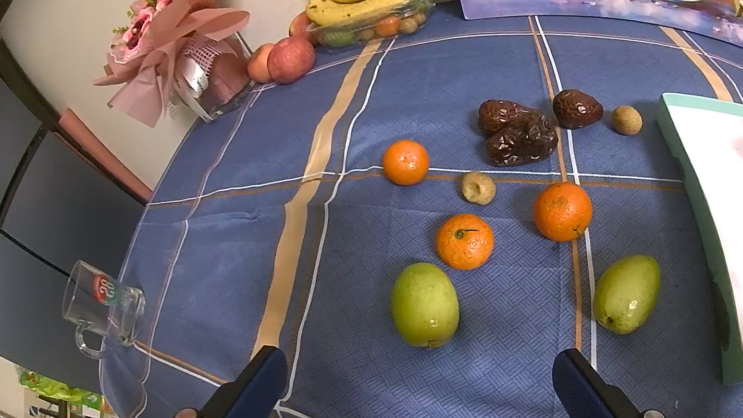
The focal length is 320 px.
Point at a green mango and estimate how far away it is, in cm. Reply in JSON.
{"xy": [630, 283], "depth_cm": 14.0}
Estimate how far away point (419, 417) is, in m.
0.172
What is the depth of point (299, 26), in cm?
39.5
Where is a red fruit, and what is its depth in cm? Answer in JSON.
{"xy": [291, 58], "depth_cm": 37.2}
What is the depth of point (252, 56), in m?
0.409
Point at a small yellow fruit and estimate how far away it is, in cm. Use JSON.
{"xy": [477, 187], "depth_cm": 21.3}
